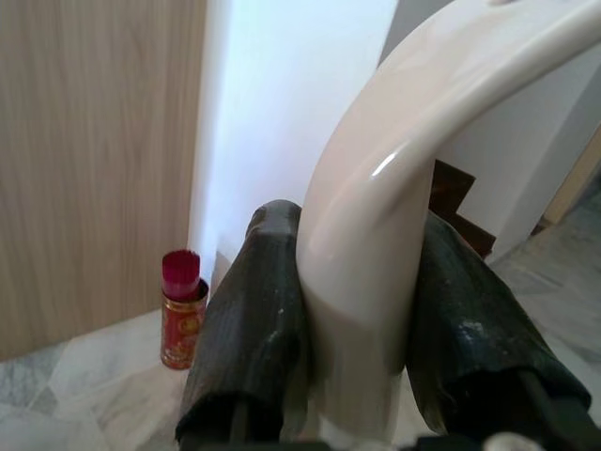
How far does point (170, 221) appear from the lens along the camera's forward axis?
94.4 cm

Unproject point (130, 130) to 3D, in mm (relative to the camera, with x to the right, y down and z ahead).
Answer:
(-357, -192, 783)

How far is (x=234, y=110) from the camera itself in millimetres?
767

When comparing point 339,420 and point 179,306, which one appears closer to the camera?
point 339,420

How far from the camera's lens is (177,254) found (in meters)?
0.822

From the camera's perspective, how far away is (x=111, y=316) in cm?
97.0

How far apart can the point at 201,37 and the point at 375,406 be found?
856 mm

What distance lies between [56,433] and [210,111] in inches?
29.28

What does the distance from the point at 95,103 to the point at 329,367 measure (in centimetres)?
81.2

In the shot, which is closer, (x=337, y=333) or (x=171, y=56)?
(x=337, y=333)

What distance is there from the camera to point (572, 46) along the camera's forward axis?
0.066 metres

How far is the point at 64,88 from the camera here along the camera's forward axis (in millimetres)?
679

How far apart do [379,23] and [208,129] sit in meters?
0.482

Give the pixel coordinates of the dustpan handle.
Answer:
(413, 160)

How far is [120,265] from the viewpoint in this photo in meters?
0.914

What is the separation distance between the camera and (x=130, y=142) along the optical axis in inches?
31.23

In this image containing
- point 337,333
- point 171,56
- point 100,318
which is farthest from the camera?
point 100,318

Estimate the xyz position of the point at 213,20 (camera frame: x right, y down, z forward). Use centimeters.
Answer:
(-18.1, -41.6, 77.0)
